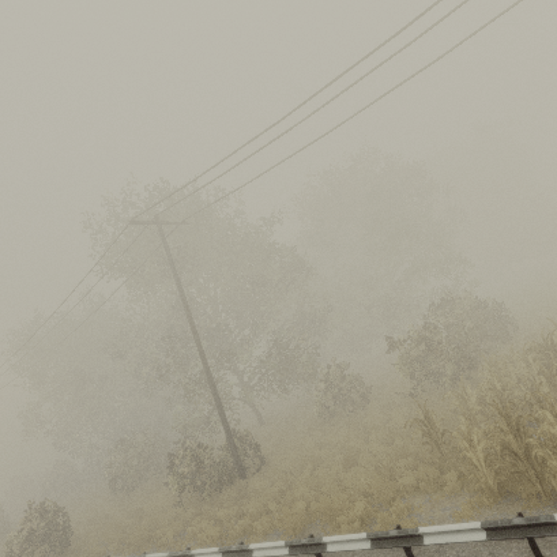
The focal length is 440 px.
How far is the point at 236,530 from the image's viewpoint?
1220 centimetres

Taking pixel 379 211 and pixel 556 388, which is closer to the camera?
pixel 556 388

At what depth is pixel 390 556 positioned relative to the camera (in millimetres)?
8158

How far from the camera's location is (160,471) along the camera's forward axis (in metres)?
26.4

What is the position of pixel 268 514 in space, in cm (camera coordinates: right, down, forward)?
(-32, 759, 1330)

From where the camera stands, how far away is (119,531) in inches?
666

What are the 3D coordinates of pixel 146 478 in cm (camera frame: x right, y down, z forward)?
(-890, 1352, 2777)

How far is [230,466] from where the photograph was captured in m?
17.5

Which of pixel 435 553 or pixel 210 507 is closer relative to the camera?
pixel 435 553

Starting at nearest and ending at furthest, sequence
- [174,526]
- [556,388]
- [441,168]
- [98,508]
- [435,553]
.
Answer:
[435,553] → [556,388] → [174,526] → [98,508] → [441,168]

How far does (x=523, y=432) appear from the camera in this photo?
8.02m

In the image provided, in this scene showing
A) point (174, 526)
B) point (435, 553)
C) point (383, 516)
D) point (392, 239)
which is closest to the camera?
point (435, 553)

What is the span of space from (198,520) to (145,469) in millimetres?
14231

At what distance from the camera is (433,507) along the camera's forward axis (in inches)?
368

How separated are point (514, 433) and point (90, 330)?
33425mm

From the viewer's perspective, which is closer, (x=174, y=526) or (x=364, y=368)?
(x=174, y=526)

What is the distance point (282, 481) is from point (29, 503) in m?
12.1

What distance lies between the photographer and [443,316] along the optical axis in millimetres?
21240
